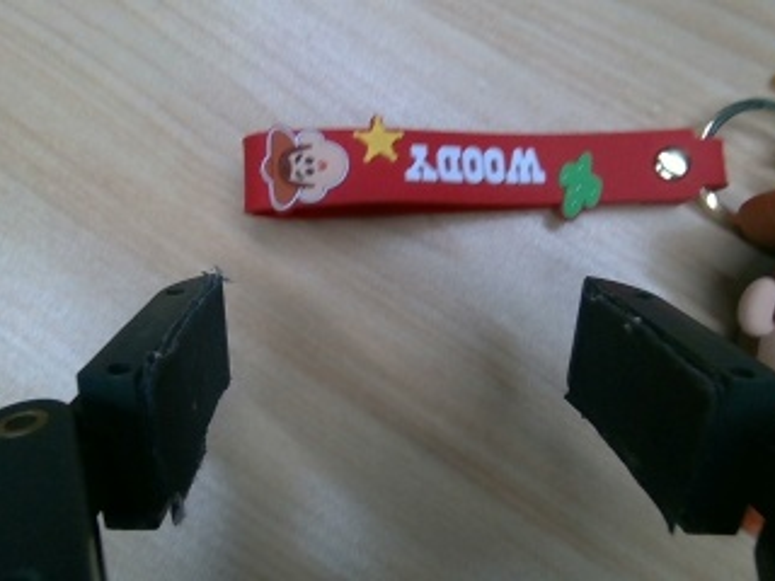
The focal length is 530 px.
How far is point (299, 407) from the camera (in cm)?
11.6
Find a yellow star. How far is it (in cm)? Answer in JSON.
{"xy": [379, 139], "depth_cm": 11.0}
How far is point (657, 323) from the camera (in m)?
0.076
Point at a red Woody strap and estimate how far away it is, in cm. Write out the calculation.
Pixel: (328, 173)
Edges: (245, 165), (722, 169)
Size in pixels = sqrt((722 - 245)^2 + (169 - 165)^2) = 477 px
Physical size ≈ 10.7 cm
Distance from the camera = focal length * physical size / size in pixels = 530 * 10.7 / 477 = 11.9 cm
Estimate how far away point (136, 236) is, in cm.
12.1
